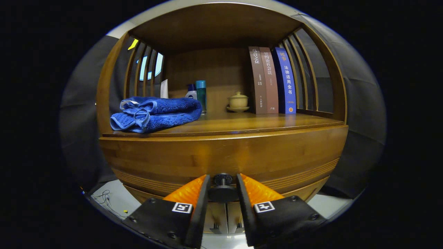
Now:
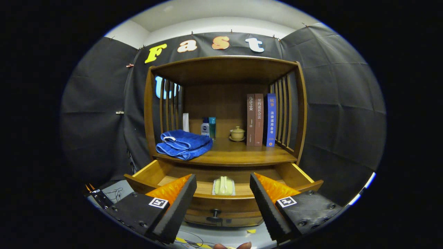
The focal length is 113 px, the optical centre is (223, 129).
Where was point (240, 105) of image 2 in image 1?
[238, 69]
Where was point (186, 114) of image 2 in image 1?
[164, 82]
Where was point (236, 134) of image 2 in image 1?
[237, 99]
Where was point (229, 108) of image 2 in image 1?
[223, 72]
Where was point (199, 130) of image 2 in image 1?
hidden
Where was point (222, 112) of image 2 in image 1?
[213, 79]
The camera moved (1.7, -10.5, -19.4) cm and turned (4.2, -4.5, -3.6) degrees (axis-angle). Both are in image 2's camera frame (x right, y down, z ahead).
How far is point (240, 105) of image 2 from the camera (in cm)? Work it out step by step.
Match in image 1: (238, 69)
Lens distortion: too large to triangulate
Depth by eye ≈ 63.5 cm
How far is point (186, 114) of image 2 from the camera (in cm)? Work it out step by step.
Match in image 1: (164, 82)
Lens distortion: too large to triangulate
Depth by eye ≈ 58.4 cm
